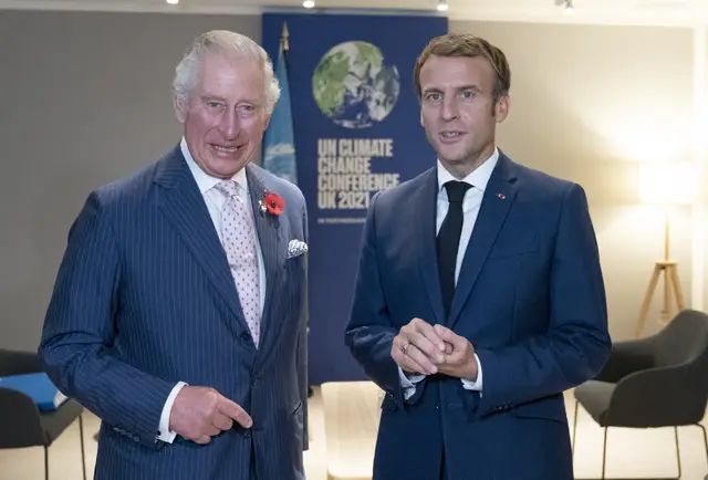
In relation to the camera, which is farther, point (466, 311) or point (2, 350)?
point (2, 350)

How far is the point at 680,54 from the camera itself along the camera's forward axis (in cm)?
732

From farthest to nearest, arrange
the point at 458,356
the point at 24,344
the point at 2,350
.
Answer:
1. the point at 24,344
2. the point at 2,350
3. the point at 458,356

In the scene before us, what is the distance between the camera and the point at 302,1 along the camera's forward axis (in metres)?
6.71

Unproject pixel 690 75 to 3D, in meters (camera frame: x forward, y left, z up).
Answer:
(7.34, -2.89, 1.41)

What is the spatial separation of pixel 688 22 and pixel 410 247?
6.01 meters

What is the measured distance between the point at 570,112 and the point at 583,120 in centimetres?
13

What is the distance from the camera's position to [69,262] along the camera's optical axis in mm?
1989

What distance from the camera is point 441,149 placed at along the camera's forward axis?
213cm

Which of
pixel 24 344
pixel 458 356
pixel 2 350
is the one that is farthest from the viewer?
pixel 24 344

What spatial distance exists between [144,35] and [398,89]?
209 cm

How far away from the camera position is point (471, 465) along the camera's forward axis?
80.7 inches

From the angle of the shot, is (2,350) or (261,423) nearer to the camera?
(261,423)

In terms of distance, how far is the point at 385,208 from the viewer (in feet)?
7.55

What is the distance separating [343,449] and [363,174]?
3.45 metres

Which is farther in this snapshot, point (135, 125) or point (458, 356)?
point (135, 125)

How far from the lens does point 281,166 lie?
6754mm

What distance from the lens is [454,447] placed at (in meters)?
2.05

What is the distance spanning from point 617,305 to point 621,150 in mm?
1334

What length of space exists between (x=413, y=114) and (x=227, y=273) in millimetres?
5212

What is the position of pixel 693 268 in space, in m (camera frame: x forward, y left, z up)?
(7.45, -2.95, -0.25)

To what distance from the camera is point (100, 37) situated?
6836 mm

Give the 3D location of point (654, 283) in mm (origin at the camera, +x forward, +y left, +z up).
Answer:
(7055, -2476, -360)
